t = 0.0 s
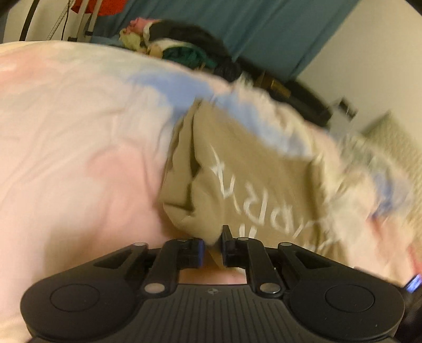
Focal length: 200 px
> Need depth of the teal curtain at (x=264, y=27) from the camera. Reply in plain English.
I'd say 1.20 m.
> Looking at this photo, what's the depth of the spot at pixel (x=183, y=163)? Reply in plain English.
Roughly 0.22 m from the viewpoint.
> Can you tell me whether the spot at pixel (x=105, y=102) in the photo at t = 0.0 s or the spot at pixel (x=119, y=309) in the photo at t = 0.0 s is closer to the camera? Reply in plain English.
The spot at pixel (x=119, y=309) in the photo at t = 0.0 s.
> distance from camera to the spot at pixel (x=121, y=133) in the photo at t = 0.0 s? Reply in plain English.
Looks like 0.25 m.
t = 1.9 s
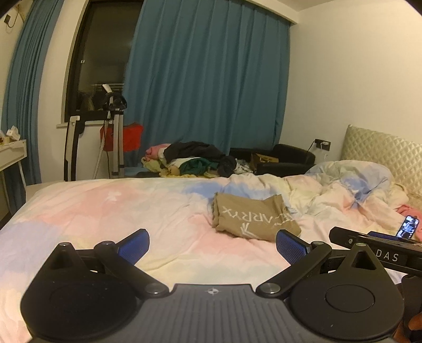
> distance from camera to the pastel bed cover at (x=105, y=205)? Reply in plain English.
Approximately 0.64 m.
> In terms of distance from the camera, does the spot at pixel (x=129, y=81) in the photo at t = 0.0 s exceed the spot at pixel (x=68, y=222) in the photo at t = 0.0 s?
yes
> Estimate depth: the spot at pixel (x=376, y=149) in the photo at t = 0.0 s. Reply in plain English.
Looks like 0.68 m.
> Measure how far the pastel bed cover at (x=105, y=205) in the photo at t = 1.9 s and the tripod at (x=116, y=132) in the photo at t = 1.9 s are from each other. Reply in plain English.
Around 0.79 m, point to point.
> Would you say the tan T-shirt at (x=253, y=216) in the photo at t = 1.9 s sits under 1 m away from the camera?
yes
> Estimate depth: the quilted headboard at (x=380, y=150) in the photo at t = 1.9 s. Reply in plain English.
1.18 m from the camera.
